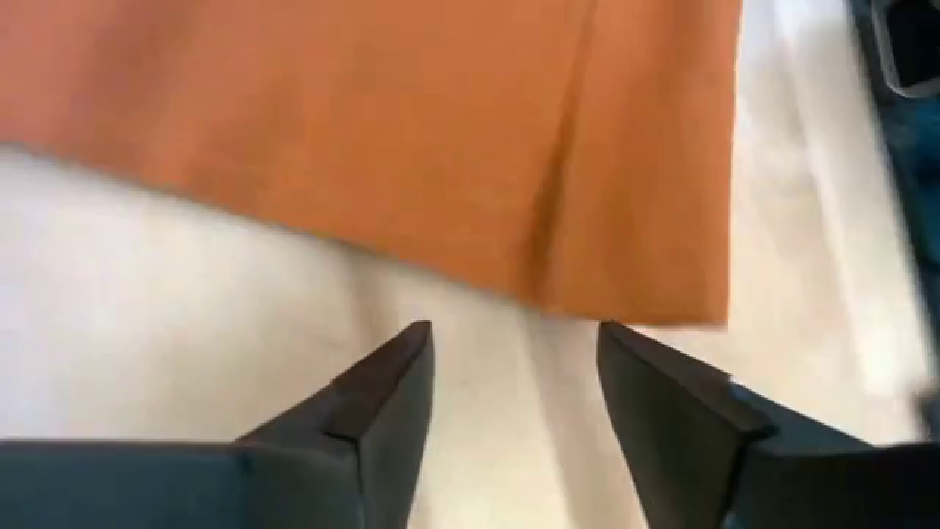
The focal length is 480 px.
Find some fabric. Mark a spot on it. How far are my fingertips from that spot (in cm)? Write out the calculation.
Where the fingertips would meet: at (518, 352), depth ~ 11.0 cm
Fabric: at (488, 137), depth ~ 14.1 cm
Forward = object depth - fingertip depth = 14.1 - 11.0 = 3.1 cm
Right of the fingertips ~ -0.6 cm
Down from the fingertips ~ -5.8 cm
Distance = sqrt(forward**2 + right**2 + down**2) = sqrt(3.1**2 + (-0.6)**2 + (-5.8)**2) = 6.6 cm
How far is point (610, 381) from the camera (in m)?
0.10
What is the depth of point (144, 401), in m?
0.11
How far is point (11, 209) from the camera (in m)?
0.10
